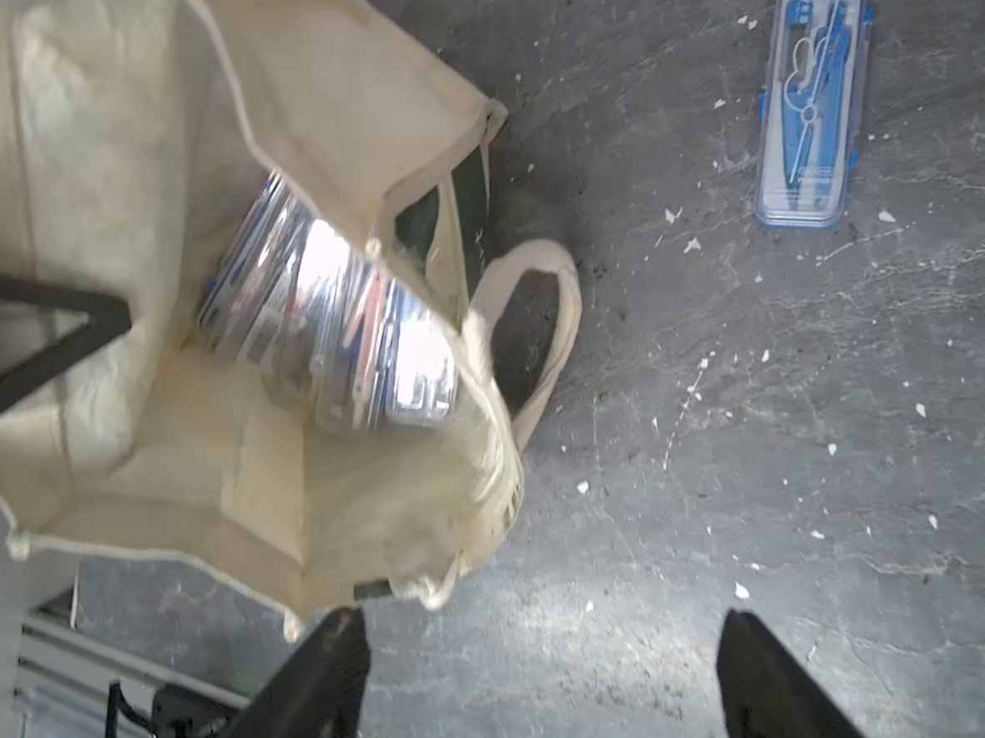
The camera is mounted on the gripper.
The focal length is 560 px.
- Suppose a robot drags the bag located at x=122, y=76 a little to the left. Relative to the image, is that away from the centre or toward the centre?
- Away from the centre
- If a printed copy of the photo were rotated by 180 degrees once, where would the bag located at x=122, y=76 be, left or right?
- Right
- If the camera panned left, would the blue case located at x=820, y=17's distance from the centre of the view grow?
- Yes
